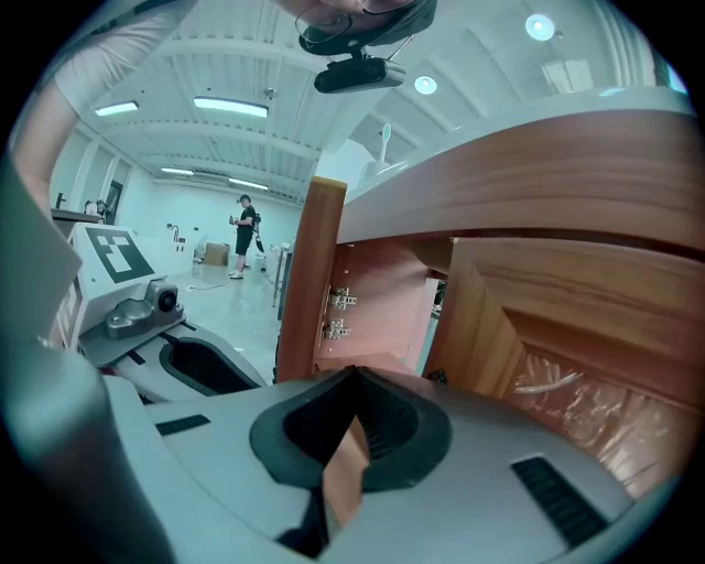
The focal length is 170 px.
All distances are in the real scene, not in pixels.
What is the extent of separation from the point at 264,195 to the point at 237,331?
209.86 inches

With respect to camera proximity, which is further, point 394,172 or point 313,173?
point 313,173

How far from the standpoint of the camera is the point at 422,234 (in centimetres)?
14.6

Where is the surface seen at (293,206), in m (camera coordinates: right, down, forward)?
(-2.216, -2.716, 5.321)

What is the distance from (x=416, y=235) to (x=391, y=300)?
0.309 m

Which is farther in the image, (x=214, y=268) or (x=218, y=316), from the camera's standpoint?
(x=214, y=268)

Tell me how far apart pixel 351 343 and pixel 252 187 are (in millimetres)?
6309

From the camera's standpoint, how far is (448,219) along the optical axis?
0.119 meters

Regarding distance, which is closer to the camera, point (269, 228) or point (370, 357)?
point (370, 357)

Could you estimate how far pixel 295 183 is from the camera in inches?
169.72

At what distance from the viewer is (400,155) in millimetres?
6227

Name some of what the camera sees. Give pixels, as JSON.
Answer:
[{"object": "open door", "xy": [311, 274]}]

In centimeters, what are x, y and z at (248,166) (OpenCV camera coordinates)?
(-301.6, -326.1, 357.4)

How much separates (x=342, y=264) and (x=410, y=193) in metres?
0.235

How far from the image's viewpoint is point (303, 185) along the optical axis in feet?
14.451

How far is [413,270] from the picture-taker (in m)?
0.466

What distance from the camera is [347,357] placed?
40.7cm

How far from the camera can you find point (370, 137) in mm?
5211
